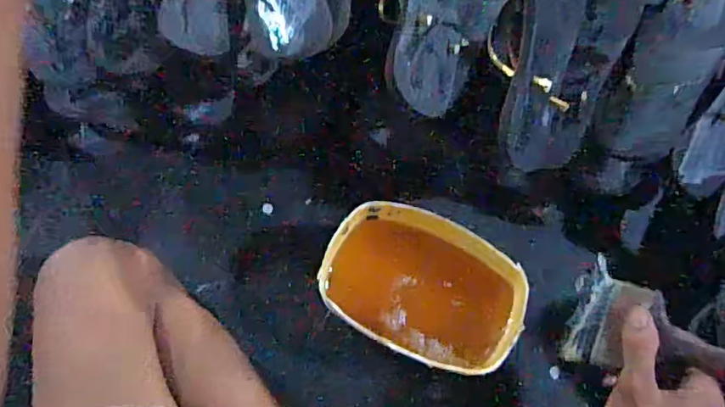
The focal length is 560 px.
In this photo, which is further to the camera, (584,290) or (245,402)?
(245,402)

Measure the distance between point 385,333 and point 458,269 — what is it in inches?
3.82

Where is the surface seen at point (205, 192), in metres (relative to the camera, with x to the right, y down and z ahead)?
(-0.160, -0.011, 0.567)

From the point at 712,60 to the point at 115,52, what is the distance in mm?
568

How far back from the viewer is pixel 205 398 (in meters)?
0.515

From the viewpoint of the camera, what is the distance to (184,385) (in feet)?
1.676

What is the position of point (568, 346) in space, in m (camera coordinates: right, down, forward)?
(0.176, 0.122, 0.476)

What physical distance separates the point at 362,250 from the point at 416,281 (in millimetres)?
63

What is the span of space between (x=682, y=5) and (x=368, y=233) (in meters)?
0.385

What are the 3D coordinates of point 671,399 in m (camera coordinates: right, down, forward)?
(0.231, 0.147, 0.418)

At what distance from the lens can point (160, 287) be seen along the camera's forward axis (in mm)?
528

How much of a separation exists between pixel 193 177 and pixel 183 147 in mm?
31

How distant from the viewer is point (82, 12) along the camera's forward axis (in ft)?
1.667

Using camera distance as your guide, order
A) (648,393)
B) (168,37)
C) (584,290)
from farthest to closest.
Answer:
(168,37) → (584,290) → (648,393)

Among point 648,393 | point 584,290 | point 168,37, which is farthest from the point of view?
point 168,37

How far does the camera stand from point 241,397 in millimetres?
532

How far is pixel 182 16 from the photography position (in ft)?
1.720

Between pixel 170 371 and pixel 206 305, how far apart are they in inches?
2.76

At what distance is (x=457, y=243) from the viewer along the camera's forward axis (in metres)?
0.560

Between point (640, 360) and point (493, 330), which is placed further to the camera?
point (493, 330)

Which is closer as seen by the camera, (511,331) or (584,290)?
(584,290)

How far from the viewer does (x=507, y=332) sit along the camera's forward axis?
1.763 ft

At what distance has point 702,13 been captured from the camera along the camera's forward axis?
551mm
